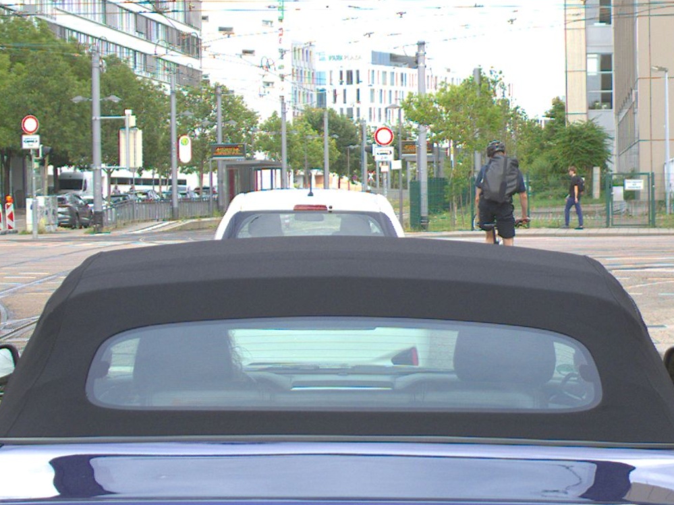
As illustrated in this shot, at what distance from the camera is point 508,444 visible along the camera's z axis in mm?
4200

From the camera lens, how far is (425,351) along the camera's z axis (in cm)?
458

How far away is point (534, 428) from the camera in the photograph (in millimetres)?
4464

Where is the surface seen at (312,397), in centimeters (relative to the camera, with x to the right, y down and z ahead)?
(-7, 41, 652)

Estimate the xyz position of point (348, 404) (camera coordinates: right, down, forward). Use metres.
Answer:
(0.03, 0.41, 6.33)

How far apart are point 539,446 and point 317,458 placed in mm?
443

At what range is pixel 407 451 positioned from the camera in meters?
4.17

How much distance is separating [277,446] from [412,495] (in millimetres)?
344

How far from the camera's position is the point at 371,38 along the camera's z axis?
231 feet

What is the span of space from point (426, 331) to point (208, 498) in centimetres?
78

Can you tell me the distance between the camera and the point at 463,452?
4.19 meters

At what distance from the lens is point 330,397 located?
642 cm

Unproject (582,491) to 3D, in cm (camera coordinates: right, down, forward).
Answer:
(43, 42, 404)

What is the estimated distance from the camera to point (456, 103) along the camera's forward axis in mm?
76844

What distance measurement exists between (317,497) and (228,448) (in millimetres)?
276

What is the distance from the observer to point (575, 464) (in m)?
4.22

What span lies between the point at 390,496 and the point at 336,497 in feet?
0.30
